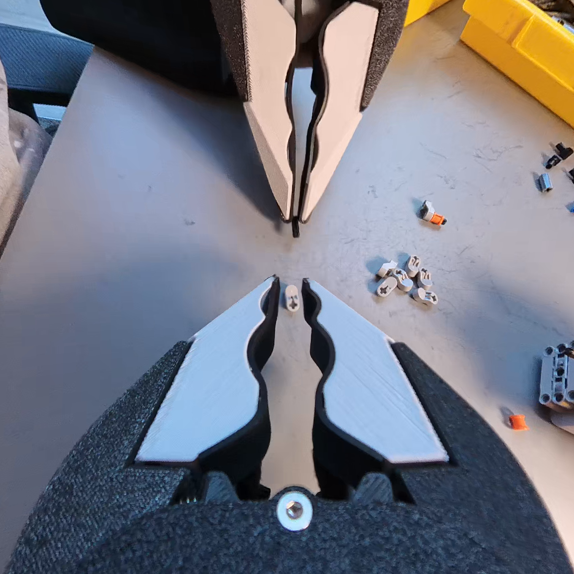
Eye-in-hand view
Operator: I'm wondering how far the single small grey connector @ (x=292, y=297) is from the loose orange bush @ (x=518, y=422). Give it in cm. Round it. Say it as you would aloud.
Robot: fifteen centimetres
Operator: Tell me how far it is between point (x=370, y=151) and the tabletop @ (x=151, y=250). Give it in cm. Round it. Say it as you would aloud.
Robot: eighteen centimetres
Operator: Estimate, in the real 3D scene, the distance from point (x=44, y=63) to point (x=355, y=202). Give it in cm. Round it. Say it as you would aloud.
Robot: thirty-seven centimetres
Operator: How far does the tabletop @ (x=151, y=250) lie from the point of view of this shot? Give it in cm. Round it. Say it as you would aloud.
Robot: eighteen centimetres
Operator: Please compare point (x=370, y=151) and the loose orange bush @ (x=518, y=422) and say which is nearer to the camera.
Robot: the loose orange bush @ (x=518, y=422)
Operator: What's the spatial distance between point (x=270, y=284) and point (x=192, y=343)? Give it in cm. Round it. Say it as you would aloud.
Robot: five centimetres
